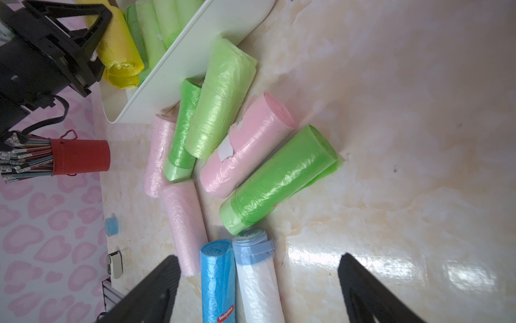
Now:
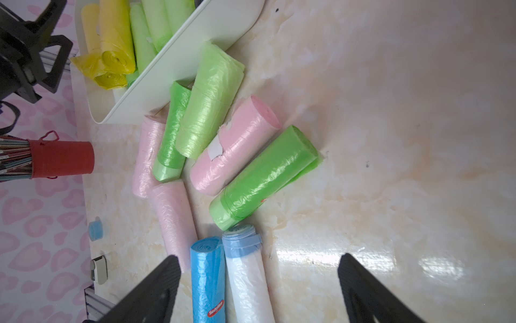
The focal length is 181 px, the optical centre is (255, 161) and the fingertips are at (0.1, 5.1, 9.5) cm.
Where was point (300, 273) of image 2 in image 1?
[315, 284]
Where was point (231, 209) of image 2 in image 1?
[241, 214]
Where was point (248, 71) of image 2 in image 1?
[260, 66]
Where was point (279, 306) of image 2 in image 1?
[292, 317]
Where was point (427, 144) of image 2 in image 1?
[470, 147]
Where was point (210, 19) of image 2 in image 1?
[220, 11]
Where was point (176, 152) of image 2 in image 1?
[187, 152]
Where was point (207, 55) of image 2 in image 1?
[217, 50]
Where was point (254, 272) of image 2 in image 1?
[266, 281]
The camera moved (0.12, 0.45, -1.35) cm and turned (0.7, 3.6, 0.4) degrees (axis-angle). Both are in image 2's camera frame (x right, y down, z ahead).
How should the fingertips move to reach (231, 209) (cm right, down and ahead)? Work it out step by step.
In image 1: (241, 214)
Lens distortion: small
With the camera's turn undone = (241, 214) rotated by (-0.7, -3.6, -0.4) degrees = (230, 217)
Shift in y = 217 − 209 = 8 px, too small to triangulate
Depth by eye ≈ 22.1 cm
Right of the camera ≈ -2.9 cm
Down from the camera ≈ 5.4 cm
From the fingertips = (right, down, depth) − fingertips = (-2.9, 5.4, 22.1) − (0.1, 5.1, 9.5) = (-3.0, 0.3, 12.6) cm
Between the fingers? no
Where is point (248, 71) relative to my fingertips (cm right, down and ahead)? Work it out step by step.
In image 1: (260, 66)
Lens distortion: small
With the camera's turn undone = (260, 66) rotated by (-0.7, -3.6, -0.4) degrees = (248, 69)
Shift in y = 69 − 71 = -2 px, too small to triangulate
Depth by eye ≈ 24.5 cm
Right of the camera ≈ -1.0 cm
Down from the camera ≈ -11.4 cm
From the fingertips = (right, down, depth) − fingertips = (-1.0, -11.4, 24.5) − (0.1, 5.1, 9.5) = (-1.1, -16.5, 15.0) cm
Between the fingers? no
